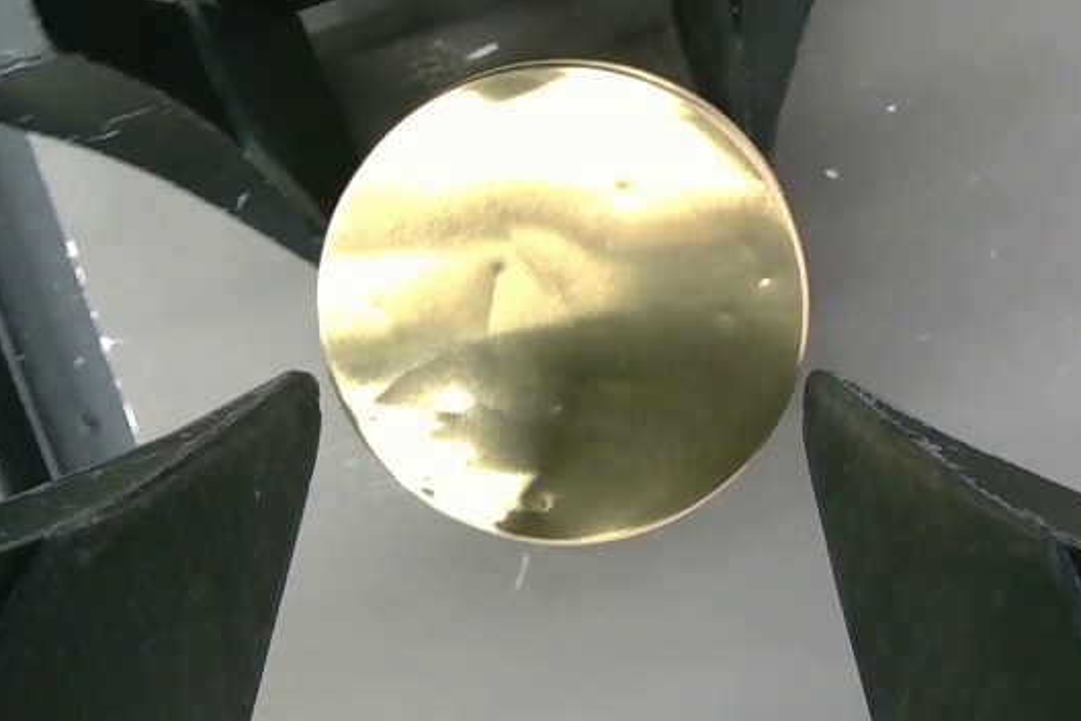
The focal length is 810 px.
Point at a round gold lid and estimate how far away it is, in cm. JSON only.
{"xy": [566, 298], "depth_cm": 13.3}
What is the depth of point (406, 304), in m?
0.134
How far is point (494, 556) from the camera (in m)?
0.217
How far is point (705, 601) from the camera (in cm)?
21.6
